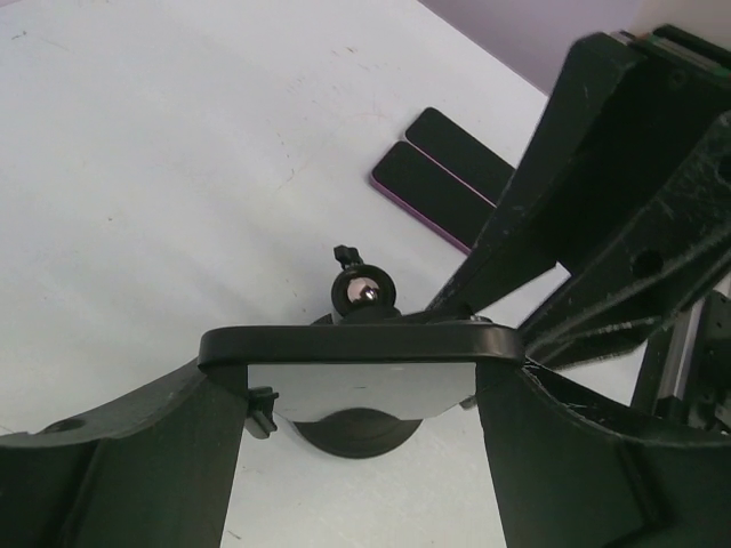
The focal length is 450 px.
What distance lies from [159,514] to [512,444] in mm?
77

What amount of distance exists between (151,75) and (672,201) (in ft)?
1.508

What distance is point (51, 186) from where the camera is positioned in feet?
1.161

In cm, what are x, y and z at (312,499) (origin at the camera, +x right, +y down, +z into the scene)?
(-4.0, 15.7, 31.3)

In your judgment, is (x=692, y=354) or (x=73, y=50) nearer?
(x=73, y=50)

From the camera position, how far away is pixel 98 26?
43.5 centimetres

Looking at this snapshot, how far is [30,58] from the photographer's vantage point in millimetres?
397

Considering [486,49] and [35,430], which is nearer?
[35,430]

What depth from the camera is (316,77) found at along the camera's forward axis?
0.496m

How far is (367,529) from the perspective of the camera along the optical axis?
1.035 feet

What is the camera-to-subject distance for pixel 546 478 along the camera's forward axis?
0.085m

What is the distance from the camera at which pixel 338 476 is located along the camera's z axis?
1.065 feet

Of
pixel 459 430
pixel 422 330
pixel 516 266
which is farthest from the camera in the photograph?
pixel 459 430

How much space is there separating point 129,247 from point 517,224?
1.014 feet

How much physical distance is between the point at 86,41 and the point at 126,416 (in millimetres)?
482

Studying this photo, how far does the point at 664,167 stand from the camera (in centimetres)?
14.3

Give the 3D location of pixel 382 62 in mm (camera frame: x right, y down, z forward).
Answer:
(15, -262, 541)

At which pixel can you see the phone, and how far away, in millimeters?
(432, 188), 464 millimeters
